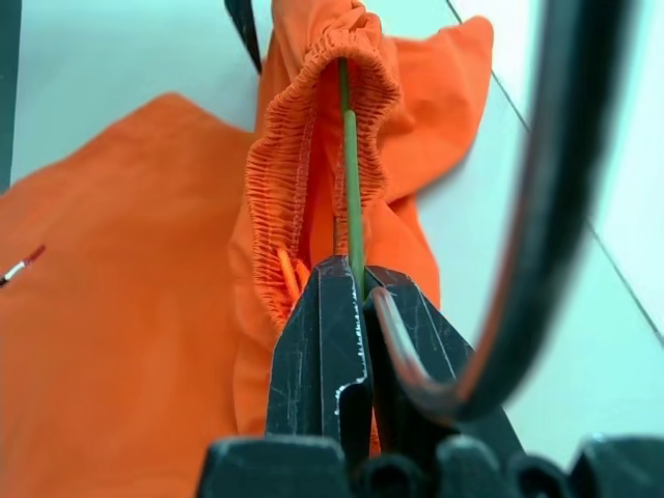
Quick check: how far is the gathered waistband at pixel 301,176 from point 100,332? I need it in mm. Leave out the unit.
152
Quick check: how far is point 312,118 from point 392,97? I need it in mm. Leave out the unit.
25
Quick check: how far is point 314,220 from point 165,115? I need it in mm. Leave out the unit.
210
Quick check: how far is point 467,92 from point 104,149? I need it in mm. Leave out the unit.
247
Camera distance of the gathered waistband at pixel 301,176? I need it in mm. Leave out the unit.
129
